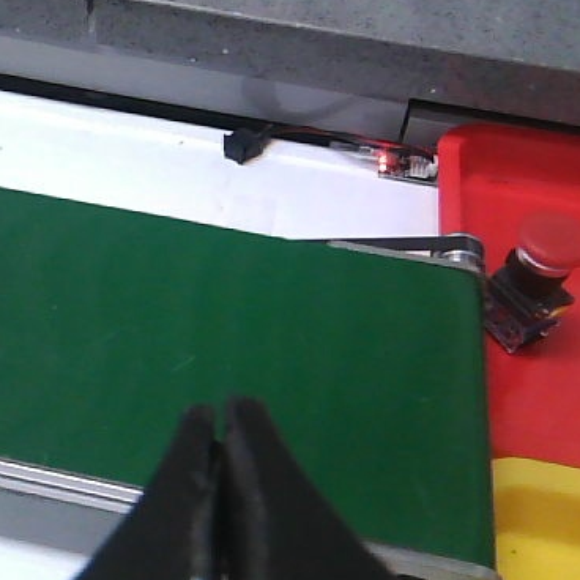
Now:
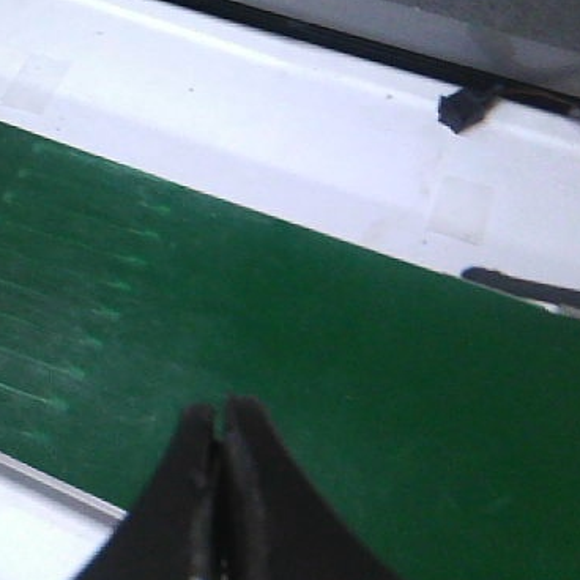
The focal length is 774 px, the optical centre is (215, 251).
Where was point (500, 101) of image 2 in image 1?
[273, 140]
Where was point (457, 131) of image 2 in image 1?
[241, 162]
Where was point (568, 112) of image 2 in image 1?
[328, 144]
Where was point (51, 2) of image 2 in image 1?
out of view
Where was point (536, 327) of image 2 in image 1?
[317, 258]
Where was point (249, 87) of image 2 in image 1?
[56, 143]
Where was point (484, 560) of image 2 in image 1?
[298, 434]
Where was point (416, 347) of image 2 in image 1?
[220, 284]
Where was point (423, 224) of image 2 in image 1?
hidden
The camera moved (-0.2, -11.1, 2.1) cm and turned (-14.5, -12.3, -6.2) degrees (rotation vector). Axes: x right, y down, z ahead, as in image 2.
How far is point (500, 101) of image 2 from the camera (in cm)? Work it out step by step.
Same point in image 1: (273, 140)
Lens distortion: small
With the camera's turn undone = (273, 140) rotated by (14.5, 12.3, 6.2) degrees = (482, -65)
Parallax in y = -65 - 101 = -166 px
Pixels from centre = -65 - 251 = -316 px
Depth = (focal length × move down - pixels from centre × move ahead) / parallax = (774 × (-11.1) - (-316) × 2.1) / (-166) = (-8591.4 - (-663.6)) / (-166) = -7927.8 / (-166) = 47.8 cm
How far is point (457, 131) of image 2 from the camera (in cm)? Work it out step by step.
Same point in image 1: (241, 162)
Lens distortion: small
With the camera's turn undone = (241, 162) rotated by (14.5, 12.3, 6.2) degrees = (441, -41)
Parallax in y = -41 - 131 = -172 px
Pixels from centre = -41 - 251 = -292 px
Depth = (focal length × move down - pixels from centre × move ahead) / parallax = (774 × (-11.1) - (-292) × 2.1) / (-172) = (-8591.4 - (-613.2)) / (-172) = -7978.2 / (-172) = 46.4 cm
